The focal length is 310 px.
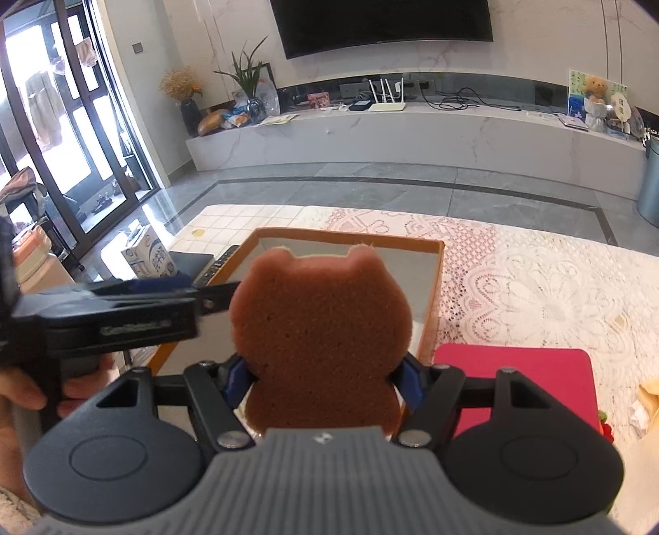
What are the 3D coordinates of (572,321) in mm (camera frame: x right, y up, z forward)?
(311, -57, 297)

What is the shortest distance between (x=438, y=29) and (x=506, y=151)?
719 millimetres

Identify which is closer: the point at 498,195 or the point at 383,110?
the point at 498,195

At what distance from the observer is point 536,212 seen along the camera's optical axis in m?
1.084

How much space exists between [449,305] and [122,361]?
0.462 metres

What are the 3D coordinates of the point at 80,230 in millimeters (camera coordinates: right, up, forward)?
(-1959, 366, 1837)

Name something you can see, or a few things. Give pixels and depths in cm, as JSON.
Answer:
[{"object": "milk carton", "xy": [150, 257], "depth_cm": 44.3}]

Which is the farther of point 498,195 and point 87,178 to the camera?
point 87,178

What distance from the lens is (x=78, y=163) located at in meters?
2.269

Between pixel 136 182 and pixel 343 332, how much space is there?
301.7 cm

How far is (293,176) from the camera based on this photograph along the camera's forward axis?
5.886 feet

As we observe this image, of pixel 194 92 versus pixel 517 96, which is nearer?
pixel 517 96

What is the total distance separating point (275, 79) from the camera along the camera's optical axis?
5.839 feet

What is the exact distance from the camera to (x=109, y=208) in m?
2.213

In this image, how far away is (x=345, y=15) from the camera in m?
1.216

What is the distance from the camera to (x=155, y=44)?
1679mm

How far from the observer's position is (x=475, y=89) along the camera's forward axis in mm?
1332

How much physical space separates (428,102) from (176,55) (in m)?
2.042
